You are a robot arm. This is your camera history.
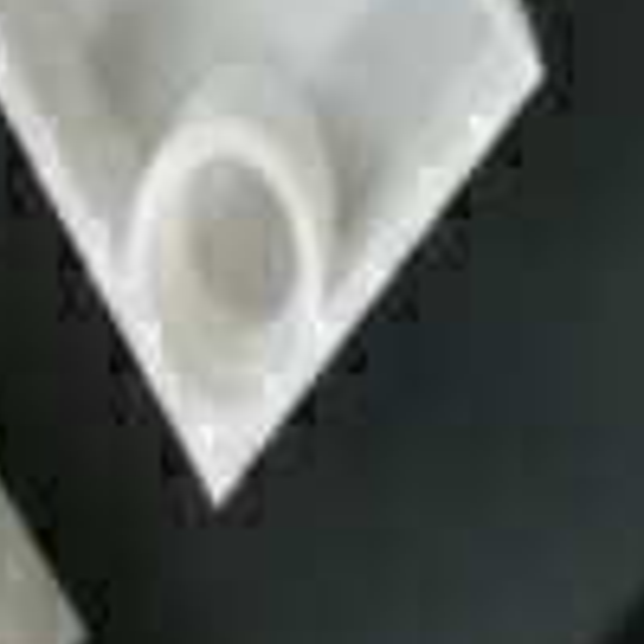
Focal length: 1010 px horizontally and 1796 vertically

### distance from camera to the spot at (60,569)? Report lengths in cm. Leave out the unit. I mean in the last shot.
22.1

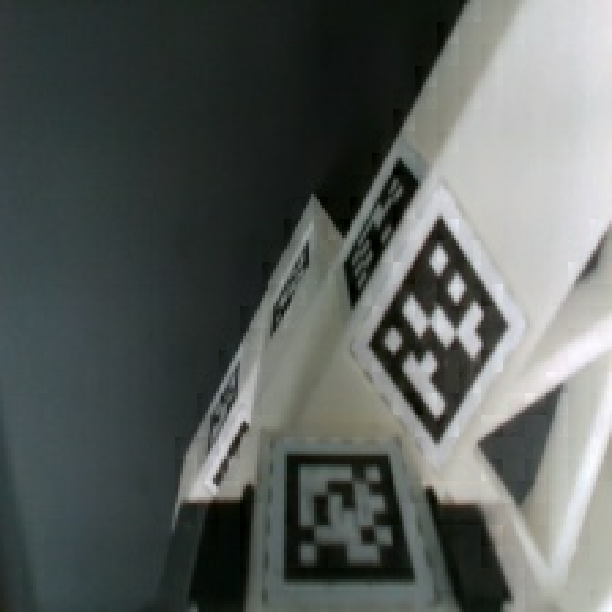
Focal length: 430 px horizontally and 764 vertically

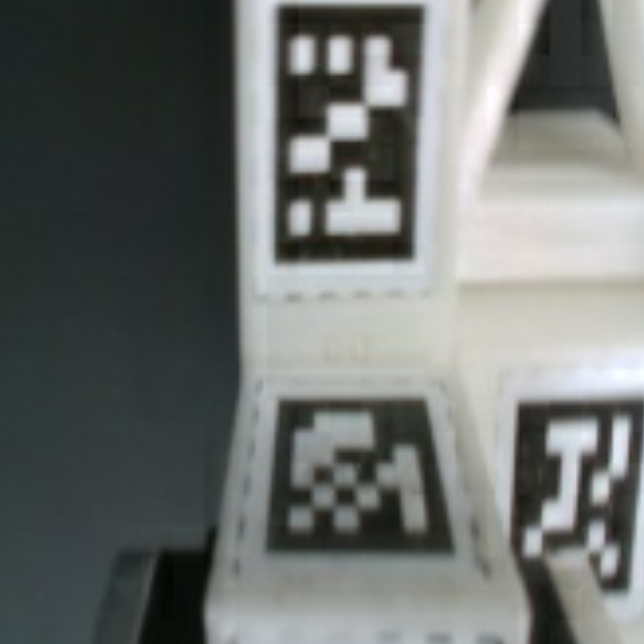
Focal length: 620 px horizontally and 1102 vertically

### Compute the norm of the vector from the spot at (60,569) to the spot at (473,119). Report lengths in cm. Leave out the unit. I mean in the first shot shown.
10.6

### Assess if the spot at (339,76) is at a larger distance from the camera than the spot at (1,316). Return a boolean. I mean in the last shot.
False

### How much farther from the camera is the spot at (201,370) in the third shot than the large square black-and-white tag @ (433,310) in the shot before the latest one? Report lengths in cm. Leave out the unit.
9.4

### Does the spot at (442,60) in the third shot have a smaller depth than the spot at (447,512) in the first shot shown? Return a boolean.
True

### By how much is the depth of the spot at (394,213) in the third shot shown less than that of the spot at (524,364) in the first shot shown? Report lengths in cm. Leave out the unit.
9.9

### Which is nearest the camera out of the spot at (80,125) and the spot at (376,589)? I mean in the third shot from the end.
spot at (80,125)

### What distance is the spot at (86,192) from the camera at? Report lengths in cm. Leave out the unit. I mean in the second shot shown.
17.7

